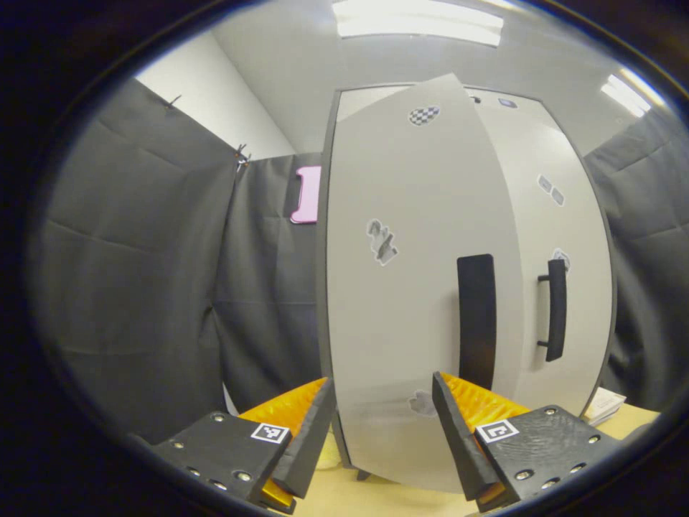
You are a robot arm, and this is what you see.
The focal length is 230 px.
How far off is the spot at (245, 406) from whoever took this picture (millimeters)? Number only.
753
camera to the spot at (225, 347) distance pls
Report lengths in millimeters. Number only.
819
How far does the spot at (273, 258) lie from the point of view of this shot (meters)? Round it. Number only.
0.93
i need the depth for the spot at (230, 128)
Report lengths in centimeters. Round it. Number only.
164
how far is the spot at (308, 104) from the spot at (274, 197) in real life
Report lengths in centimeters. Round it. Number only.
212
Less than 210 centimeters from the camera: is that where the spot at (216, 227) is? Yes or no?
yes
